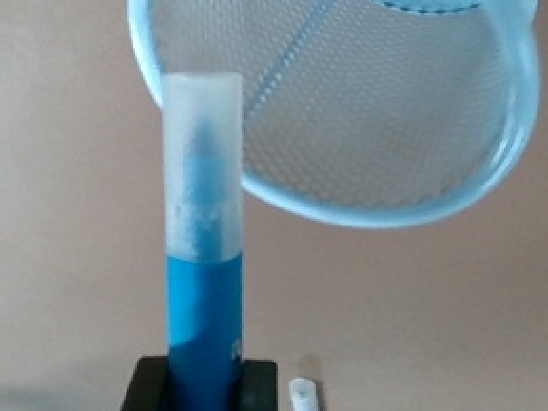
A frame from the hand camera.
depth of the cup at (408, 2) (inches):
9
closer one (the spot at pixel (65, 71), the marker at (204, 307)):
marker at (204, 307)
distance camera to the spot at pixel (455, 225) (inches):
12
